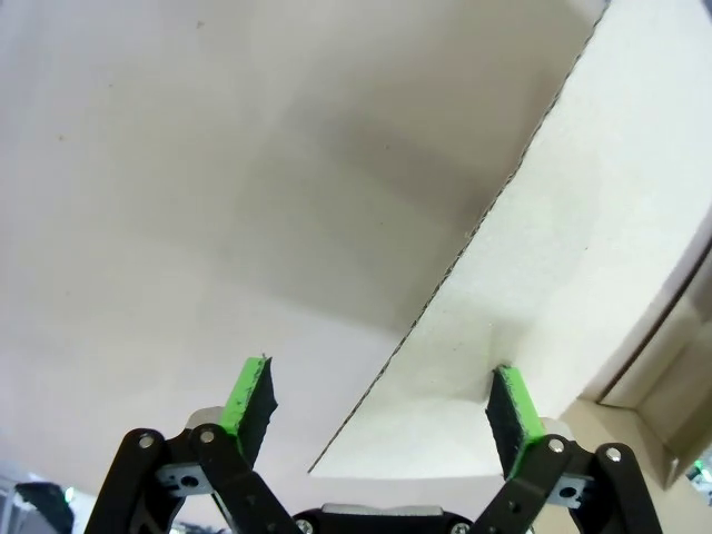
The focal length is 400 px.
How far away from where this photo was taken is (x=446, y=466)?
0.164 meters

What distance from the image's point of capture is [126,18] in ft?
0.486

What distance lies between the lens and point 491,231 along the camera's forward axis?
0.349 feet

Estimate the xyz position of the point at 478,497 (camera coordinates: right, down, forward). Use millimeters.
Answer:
(156, 287, 444)

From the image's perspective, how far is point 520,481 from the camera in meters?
0.081

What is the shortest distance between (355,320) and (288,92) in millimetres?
147

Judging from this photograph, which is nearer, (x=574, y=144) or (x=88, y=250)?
(x=574, y=144)

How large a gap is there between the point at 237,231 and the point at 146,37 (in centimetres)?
11.8

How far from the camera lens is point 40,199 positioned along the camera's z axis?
0.180 metres

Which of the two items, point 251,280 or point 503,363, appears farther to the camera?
point 251,280

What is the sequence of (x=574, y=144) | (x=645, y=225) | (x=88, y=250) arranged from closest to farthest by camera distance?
(x=574, y=144), (x=645, y=225), (x=88, y=250)

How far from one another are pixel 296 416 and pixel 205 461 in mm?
221

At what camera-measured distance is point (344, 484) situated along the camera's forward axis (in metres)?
0.364

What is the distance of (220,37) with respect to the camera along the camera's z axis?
16.5 cm

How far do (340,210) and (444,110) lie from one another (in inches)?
3.16

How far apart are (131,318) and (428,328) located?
0.657ft

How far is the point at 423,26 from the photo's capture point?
0.588ft

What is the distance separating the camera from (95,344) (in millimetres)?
234

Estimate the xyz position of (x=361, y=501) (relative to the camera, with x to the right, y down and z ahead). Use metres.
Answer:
(0.005, 0.247, 0.390)

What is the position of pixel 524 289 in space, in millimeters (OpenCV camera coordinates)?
(52, 5, 119)

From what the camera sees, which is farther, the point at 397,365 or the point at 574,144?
the point at 397,365

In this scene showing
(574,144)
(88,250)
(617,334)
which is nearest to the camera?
(574,144)

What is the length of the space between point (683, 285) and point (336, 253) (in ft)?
1.168
